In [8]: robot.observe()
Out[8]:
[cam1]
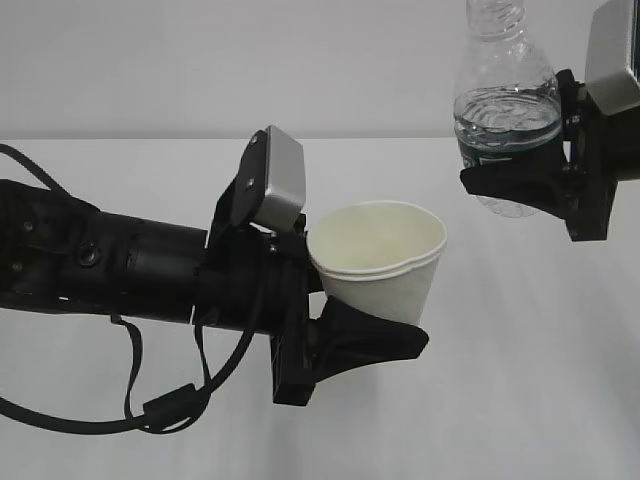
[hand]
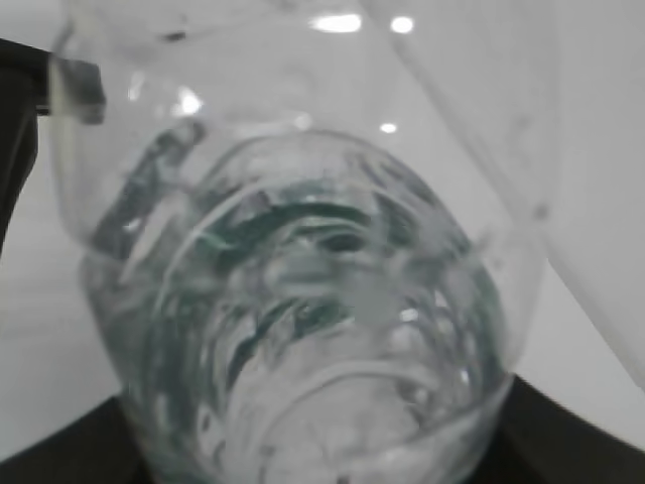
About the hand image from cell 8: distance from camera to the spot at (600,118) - 46 centimeters
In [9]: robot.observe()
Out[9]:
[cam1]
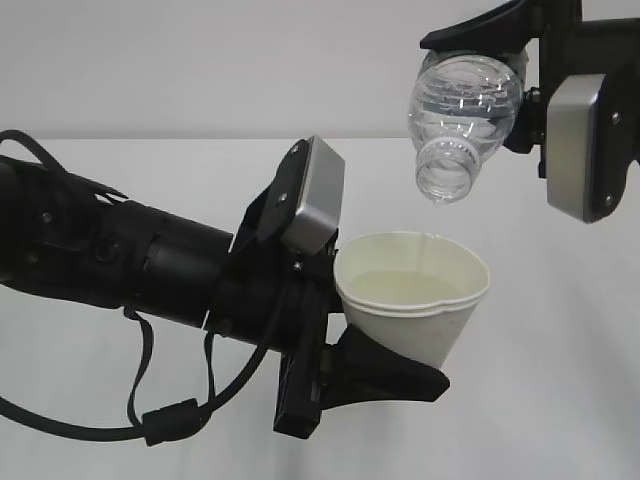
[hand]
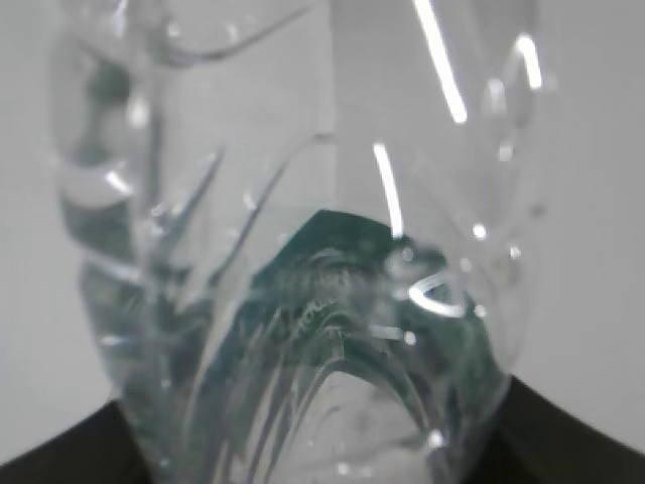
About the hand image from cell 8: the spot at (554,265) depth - 54 centimeters
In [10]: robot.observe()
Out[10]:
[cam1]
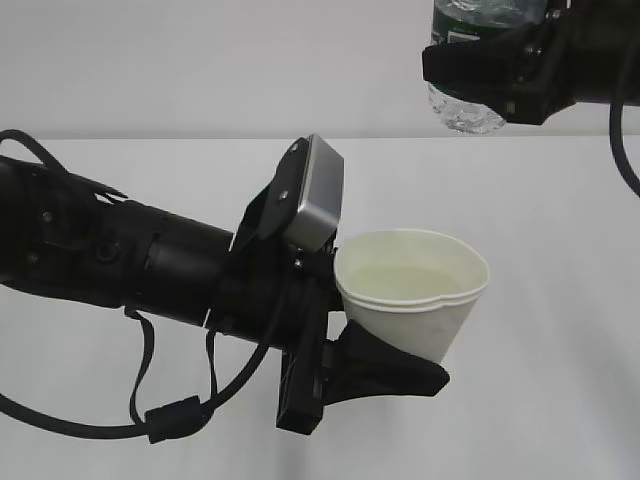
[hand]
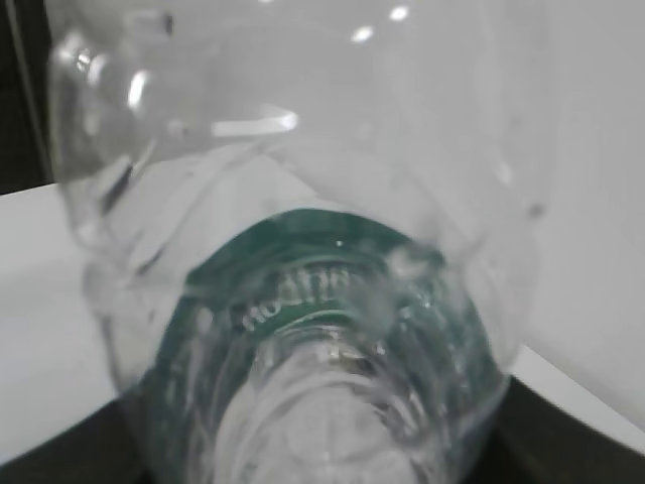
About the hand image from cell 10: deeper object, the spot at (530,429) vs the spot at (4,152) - the spot at (4,152)
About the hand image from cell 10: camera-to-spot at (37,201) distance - 66 centimeters
